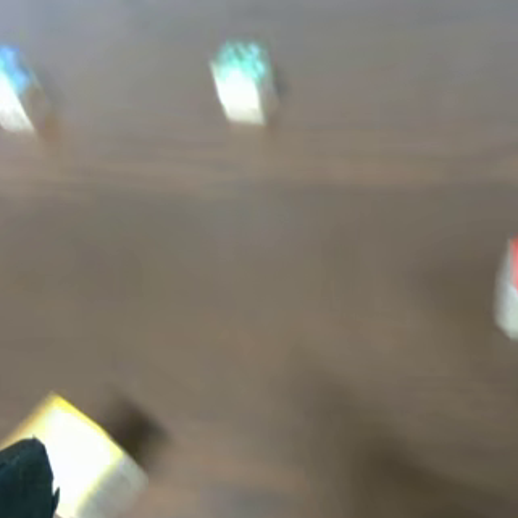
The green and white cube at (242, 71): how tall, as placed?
~33 mm

